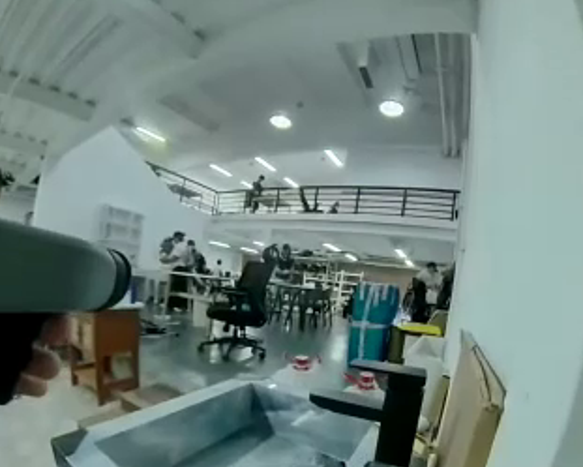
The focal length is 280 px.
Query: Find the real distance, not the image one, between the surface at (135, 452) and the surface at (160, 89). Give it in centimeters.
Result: 290.4
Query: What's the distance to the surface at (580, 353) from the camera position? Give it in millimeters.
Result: 62
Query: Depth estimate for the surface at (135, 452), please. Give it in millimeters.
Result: 378
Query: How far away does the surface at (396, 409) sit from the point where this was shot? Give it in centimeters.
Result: 27.5
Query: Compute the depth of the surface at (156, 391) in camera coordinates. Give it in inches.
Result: 68.9
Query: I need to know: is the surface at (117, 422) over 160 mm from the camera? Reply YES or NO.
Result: YES
